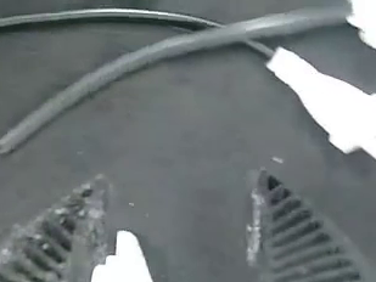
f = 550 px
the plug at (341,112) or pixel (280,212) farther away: the plug at (341,112)
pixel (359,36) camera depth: 199 millimetres
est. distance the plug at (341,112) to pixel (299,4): 40 millimetres
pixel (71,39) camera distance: 177 millimetres
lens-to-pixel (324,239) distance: 106 millimetres
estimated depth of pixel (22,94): 177 millimetres
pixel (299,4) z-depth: 192 millimetres
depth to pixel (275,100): 197 millimetres
